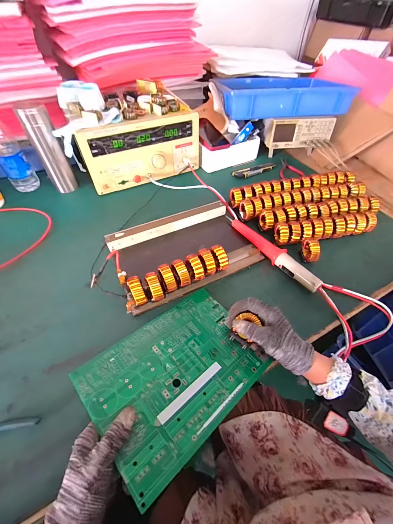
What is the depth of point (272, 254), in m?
0.506
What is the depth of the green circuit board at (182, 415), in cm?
35.1
